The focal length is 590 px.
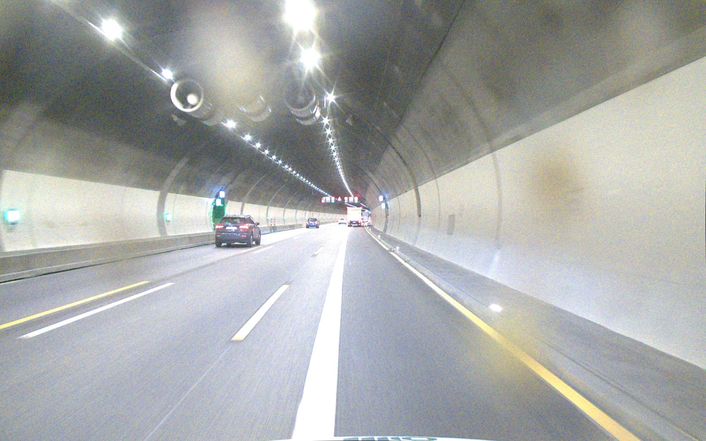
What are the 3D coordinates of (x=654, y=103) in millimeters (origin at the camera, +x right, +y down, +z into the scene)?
(3580, -1310, 7195)

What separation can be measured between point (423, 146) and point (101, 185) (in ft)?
56.4

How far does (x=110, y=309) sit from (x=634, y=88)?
8.98 m

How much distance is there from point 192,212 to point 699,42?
46.7m

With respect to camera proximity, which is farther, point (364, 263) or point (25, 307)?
point (364, 263)

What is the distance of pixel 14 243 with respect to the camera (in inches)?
900

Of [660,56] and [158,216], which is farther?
[158,216]

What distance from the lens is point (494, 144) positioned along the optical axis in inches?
570

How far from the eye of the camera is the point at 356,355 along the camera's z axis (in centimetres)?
697

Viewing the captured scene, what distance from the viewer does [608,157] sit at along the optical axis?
8.67 m

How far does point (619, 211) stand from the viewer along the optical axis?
8431 millimetres

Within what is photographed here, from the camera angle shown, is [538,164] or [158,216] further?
[158,216]

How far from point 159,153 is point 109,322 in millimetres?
28114

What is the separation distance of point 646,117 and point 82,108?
22.3 meters

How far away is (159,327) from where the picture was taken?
8.78m

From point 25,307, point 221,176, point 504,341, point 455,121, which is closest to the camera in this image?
point 504,341

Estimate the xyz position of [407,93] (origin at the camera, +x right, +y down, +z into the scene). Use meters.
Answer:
(1.62, -3.94, 19.88)

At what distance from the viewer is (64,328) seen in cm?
861

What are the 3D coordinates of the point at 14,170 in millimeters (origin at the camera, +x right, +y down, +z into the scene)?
(-13042, -1668, 22473)

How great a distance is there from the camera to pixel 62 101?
880 inches

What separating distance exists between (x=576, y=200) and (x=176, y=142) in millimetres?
30528

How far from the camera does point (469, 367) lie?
639 centimetres

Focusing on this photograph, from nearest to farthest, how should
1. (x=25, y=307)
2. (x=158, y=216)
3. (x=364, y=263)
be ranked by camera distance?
(x=25, y=307), (x=364, y=263), (x=158, y=216)
